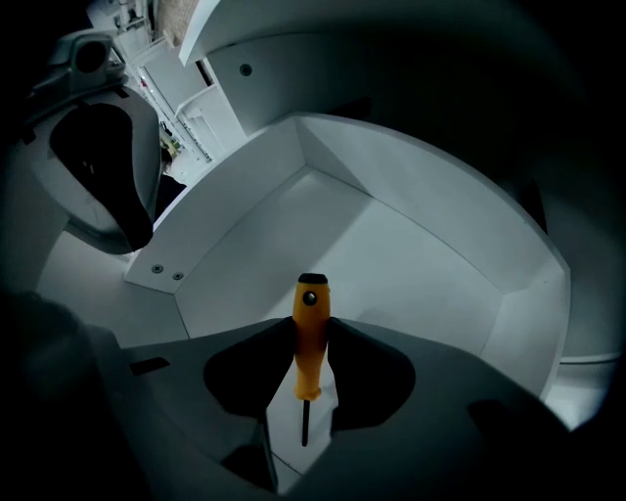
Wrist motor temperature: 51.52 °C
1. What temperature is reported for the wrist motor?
The reported wrist motor temperature is 51.52 °C.
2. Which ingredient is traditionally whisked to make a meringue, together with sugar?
Egg whites
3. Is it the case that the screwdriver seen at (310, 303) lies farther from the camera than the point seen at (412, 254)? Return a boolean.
False
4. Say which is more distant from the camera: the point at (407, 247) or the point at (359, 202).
The point at (359, 202) is deeper.
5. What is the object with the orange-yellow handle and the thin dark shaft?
It is a screwdriver.
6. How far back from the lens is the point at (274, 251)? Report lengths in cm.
16.4 cm from the camera.
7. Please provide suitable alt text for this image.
A robotic gripper holding a screwdriver over an empty light-coloured container.
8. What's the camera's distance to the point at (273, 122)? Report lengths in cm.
14.9 cm, roughly.
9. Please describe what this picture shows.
A gripper with dark fingertips holds a screwdriver with an orange-yellow handle above an empty, pale, open container, while part of a cluttered room is visible in the upper left.
